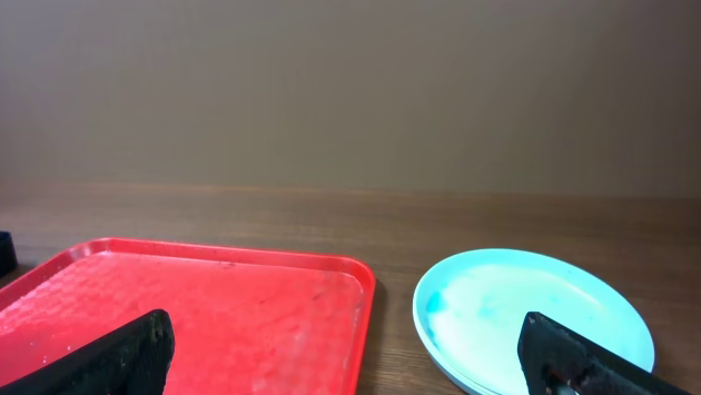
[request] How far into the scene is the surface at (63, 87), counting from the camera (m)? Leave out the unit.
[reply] 0.650
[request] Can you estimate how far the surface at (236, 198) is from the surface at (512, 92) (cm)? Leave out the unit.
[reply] 47.2
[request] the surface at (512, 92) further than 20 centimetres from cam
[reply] yes
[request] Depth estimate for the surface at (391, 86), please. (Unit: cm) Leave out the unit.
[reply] 55.1
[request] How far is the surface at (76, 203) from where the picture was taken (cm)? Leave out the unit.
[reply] 64.0
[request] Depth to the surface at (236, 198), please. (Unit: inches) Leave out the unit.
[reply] 24.7
